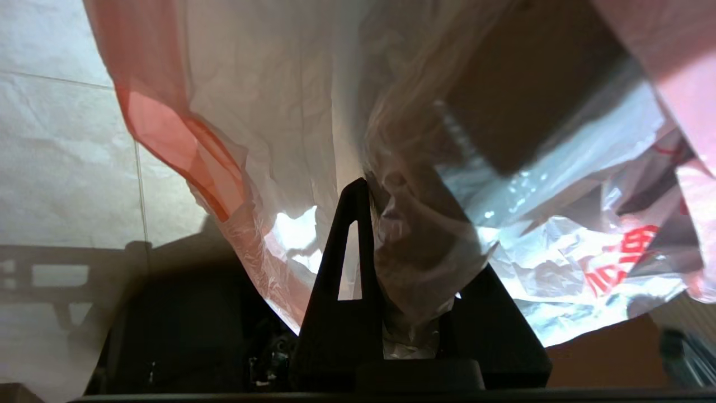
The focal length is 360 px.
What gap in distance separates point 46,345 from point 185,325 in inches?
16.33

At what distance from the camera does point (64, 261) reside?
50.3cm

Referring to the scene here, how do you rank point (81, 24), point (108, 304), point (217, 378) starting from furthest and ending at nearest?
1. point (108, 304)
2. point (217, 378)
3. point (81, 24)

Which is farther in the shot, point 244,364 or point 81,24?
point 244,364

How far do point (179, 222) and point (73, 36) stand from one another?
0.254 m

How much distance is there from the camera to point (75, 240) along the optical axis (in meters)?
0.477

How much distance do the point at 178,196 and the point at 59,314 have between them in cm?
36.1

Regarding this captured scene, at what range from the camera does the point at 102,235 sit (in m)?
0.478

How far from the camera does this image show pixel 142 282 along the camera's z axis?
56.1cm

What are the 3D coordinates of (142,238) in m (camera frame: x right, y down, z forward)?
(-0.294, 0.044, 0.496)

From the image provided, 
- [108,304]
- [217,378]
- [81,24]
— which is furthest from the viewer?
[108,304]

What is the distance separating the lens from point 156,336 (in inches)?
18.21

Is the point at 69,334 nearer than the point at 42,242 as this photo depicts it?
No

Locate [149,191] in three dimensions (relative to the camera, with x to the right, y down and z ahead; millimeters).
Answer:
(-251, -18, 440)

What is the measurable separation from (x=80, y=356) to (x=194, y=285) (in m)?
0.413

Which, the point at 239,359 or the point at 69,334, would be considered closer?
the point at 239,359

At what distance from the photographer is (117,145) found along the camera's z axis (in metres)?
0.381

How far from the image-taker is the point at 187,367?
418 mm

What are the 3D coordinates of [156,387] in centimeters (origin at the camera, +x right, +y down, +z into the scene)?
(-22.8, 20.5, 41.1)

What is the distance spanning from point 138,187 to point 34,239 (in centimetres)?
17.0

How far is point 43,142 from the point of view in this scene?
36.2 cm

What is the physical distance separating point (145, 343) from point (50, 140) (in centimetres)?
26.1

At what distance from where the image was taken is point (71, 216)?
1.457ft
